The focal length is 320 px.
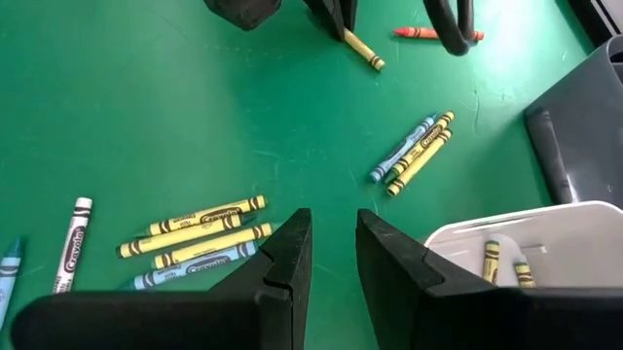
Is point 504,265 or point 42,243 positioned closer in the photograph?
point 42,243

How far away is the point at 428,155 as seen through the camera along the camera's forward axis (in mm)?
255

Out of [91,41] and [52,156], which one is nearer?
[52,156]

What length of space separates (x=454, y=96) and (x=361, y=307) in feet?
0.656

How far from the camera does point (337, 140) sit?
254mm

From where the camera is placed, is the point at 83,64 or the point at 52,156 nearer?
the point at 52,156

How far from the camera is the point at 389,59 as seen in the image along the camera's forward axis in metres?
0.287

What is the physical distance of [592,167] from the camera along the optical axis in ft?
0.766

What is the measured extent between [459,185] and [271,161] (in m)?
0.155

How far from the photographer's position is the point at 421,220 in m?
0.244

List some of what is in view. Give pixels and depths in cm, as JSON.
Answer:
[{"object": "white bin", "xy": [545, 244], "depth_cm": 22.5}]

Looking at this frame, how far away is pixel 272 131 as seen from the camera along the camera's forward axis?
248mm

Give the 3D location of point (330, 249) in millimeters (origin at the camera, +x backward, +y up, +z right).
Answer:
(-226, -55, 15)

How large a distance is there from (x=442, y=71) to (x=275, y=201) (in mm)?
198

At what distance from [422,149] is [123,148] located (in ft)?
0.748

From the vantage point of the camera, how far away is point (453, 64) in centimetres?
29.7

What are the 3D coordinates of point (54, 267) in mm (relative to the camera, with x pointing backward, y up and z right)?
(-197, -60, -161)

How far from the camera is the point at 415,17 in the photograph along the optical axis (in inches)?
12.16
